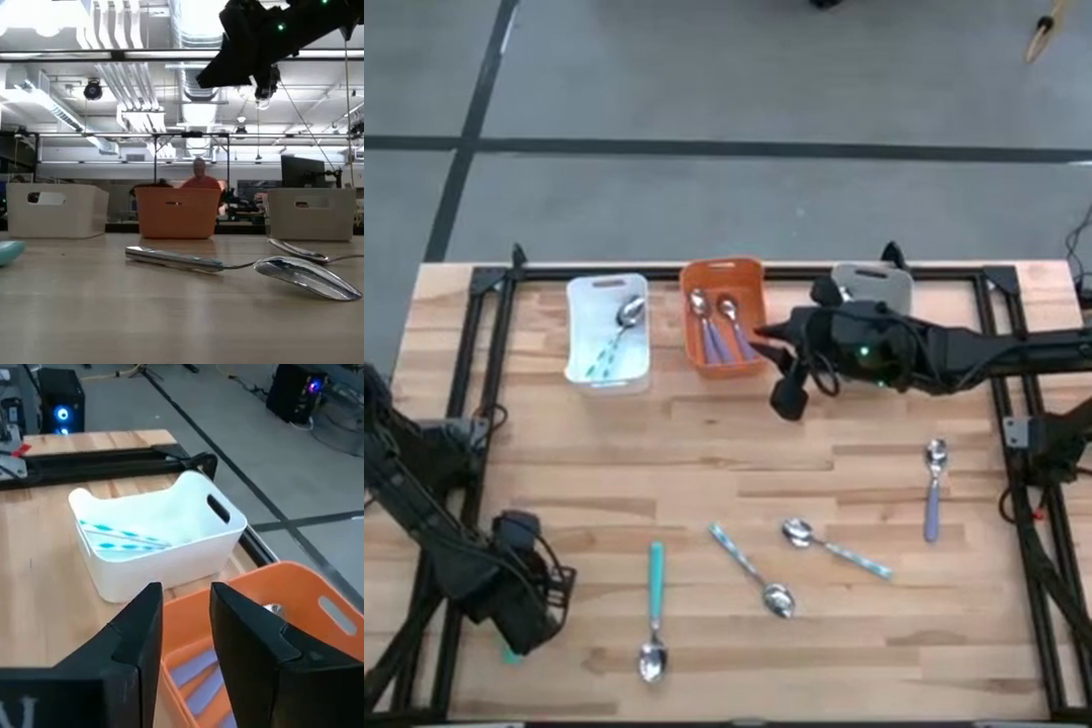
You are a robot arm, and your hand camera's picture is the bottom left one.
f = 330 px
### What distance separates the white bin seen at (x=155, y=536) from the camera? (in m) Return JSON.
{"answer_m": 0.474}

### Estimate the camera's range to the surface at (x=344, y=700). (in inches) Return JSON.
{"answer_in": 1.8}

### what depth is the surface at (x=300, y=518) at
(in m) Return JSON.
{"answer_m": 2.095}

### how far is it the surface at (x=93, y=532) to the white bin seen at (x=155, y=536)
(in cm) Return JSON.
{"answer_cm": 9.4}

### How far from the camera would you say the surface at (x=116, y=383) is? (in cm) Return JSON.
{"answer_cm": 337.6}

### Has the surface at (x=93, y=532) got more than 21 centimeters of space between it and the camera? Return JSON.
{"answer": true}

